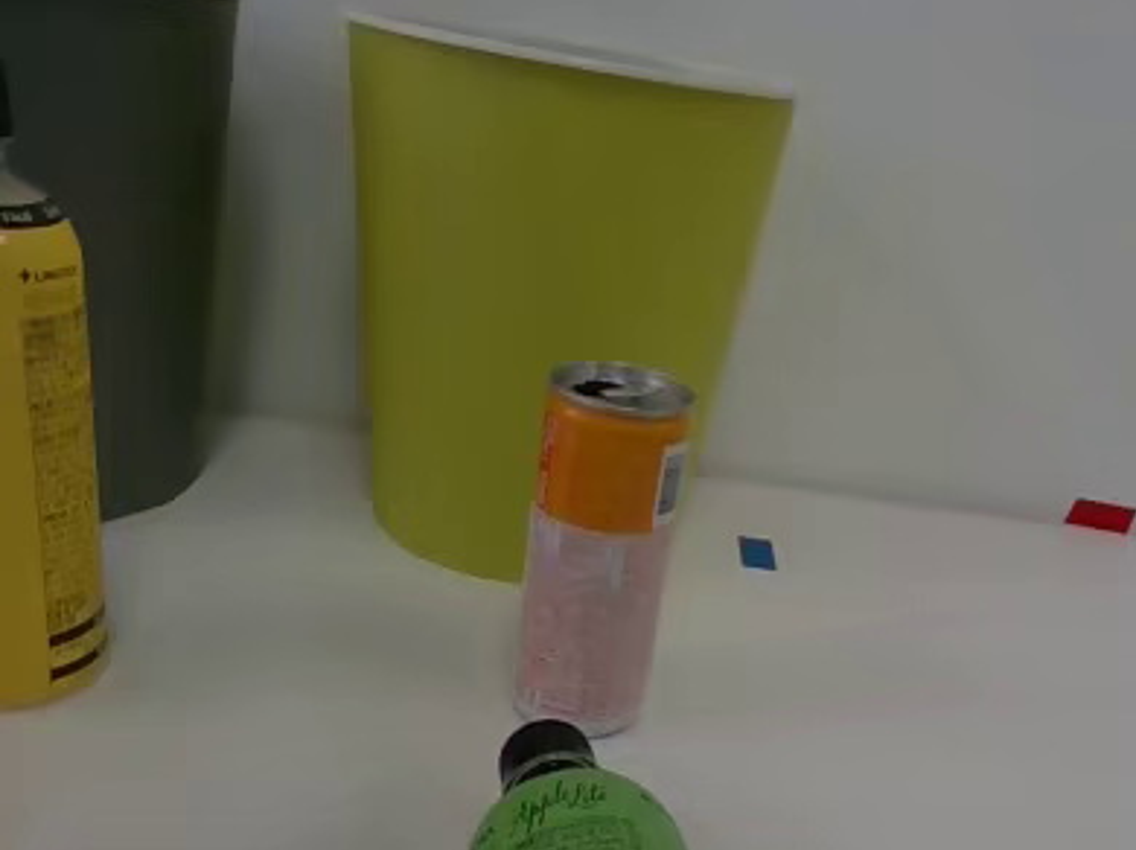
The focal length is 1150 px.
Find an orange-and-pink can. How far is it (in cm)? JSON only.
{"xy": [613, 461], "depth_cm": 38.4}
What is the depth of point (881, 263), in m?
0.652
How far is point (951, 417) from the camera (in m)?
0.701
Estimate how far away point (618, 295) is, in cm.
47.8
